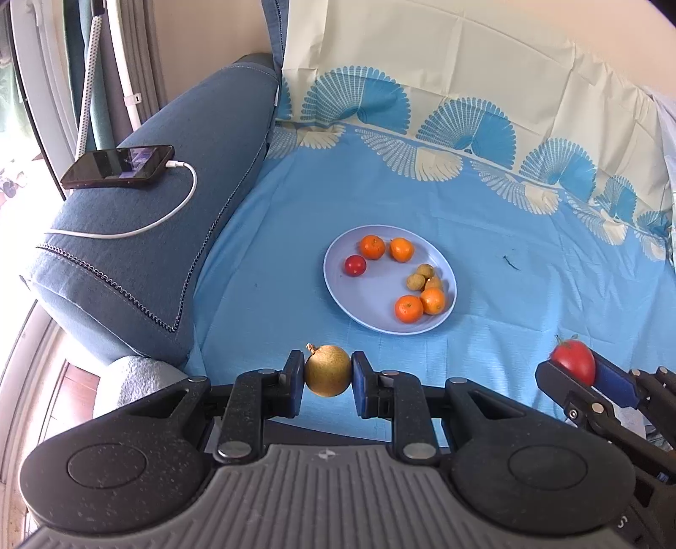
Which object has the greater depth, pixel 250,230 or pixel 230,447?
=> Pixel 250,230, I'd say.
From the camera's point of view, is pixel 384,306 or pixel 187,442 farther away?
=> Pixel 384,306 sits farther back.
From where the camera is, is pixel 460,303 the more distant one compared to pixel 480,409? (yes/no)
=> Yes.
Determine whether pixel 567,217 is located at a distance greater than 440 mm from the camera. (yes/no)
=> Yes.
